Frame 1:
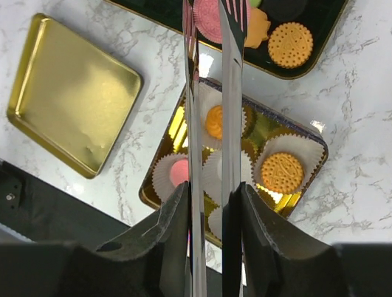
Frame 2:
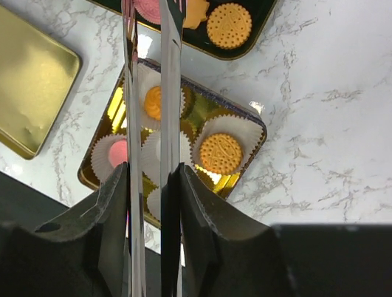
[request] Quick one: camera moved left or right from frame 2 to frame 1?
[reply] left
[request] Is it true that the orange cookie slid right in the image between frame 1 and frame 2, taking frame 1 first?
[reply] no
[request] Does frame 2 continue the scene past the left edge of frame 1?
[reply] no
